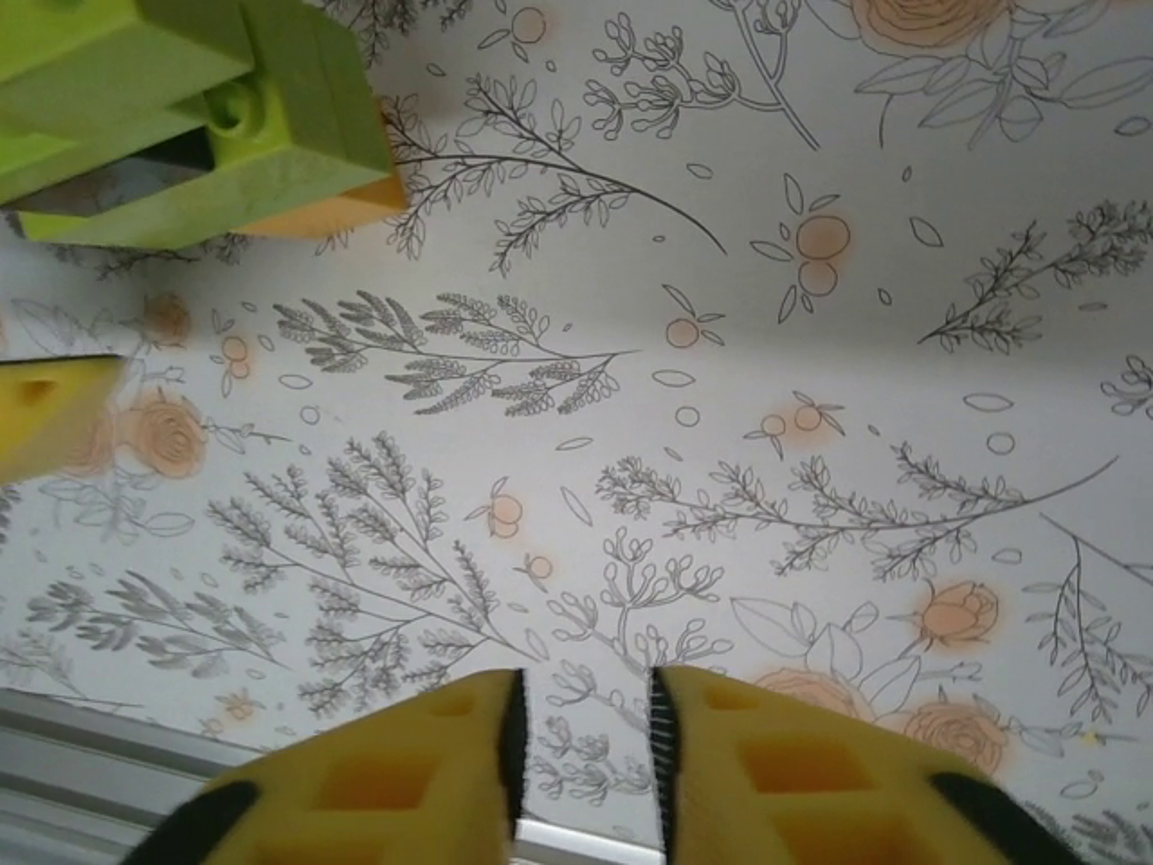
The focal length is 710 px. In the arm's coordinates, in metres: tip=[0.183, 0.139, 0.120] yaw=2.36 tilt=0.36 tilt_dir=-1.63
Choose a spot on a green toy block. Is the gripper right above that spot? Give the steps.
Green toy block: pixel (85, 63)
Spot straight below the gripper: (677, 491)
Gap right in the picture ≈ -0.073 m
Gap up in the picture ≈ 0.087 m
Picture right, in the arm's axes = (cos(yaw), sin(yaw)) = (cos(2.36), sin(2.36)) = (-0.710, 0.704)
Picture up, in the arm's axes = (-sin(yaw), cos(yaw)) = (-0.704, -0.710)
Move = gap right × picture right + gap up × picture up = -0.073 × (-0.710, 0.704) + 0.087 × (-0.704, -0.710) = (-0.009, -0.113) m
New position = tip + move = (0.183, 0.139) + (-0.009, -0.113) = (0.174, 0.026) m
Length of the move = √((-0.009)² + (-0.113)²) = 0.113 m
Lined up (within 0.02 m)? 0.113 ≥ 0.02, so no
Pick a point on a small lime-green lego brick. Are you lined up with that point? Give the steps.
Small lime-green lego brick: pixel (38, 161)
Spot straight below the gripper: (677, 491)
Gap right in the picture ≈ -0.097 m
Gap up in the picture ≈ 0.077 m
Picture right, in the arm's axes = (cos(yaw), sin(yaw)) = (cos(2.36), sin(2.36)) = (-0.710, 0.704)
Picture up, in the arm's axes = (-sin(yaw), cos(yaw)) = (-0.704, -0.710)
Move = gap right × picture right + gap up × picture up = -0.097 × (-0.710, 0.704) + 0.077 × (-0.704, -0.710) = (0.015, -0.123) m
New position = tip + move = (0.183, 0.139) + (0.015, -0.123) = (0.198, 0.016) m
Length of the move = √(0.015² + (-0.123)²) = 0.124 m
Lined up (within 0.02 m)? 0.124 ≥ 0.02, so no
